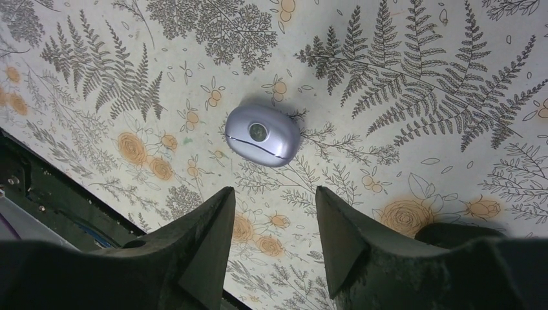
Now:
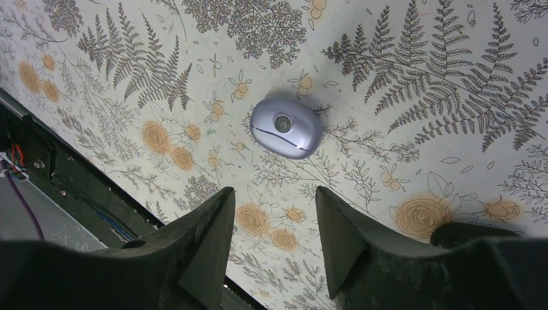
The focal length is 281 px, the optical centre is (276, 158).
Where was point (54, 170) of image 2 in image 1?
[30, 185]
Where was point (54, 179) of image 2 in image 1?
[31, 195]
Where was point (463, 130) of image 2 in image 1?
[441, 131]
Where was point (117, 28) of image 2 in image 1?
[81, 36]
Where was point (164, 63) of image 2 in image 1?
[133, 72]
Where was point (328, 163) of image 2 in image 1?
[308, 168]
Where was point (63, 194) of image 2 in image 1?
[42, 209]
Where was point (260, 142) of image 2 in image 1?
[236, 151]
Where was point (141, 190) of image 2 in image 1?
[122, 202]
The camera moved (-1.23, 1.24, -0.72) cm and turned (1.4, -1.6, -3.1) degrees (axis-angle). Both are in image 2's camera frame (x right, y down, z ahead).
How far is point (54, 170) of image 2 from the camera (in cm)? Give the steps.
Same point in image 1: (30, 185)
Lens distortion: small
With the camera's turn undone = (30, 185) rotated by (-1.4, 1.6, 3.1) degrees = (42, 178)
Parallax in x = 42 - 54 = -12 px
Pixels from centre = 42 - 276 = -234 px
Depth = (focal length · move right - pixels from centre · move ahead) / parallax = (281 · (-1.23) - (-234) · (-0.72)) / (-12) = (-345.63 - 168.48) / (-12) = -514.11 / (-12) = 42.8 cm
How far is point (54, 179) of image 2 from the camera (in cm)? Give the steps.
Same point in image 1: (31, 195)
Lens distortion: small
With the camera's turn undone = (31, 195) rotated by (-1.4, 1.6, 3.1) degrees = (42, 188)
Parallax in x = 42 - 54 = -12 px
Pixels from centre = 42 - 276 = -234 px
Depth = (focal length · move right - pixels from centre · move ahead) / parallax = (281 · (-1.23) - (-234) · (-0.72)) / (-12) = (-345.63 - 168.48) / (-12) = -514.11 / (-12) = 42.8 cm
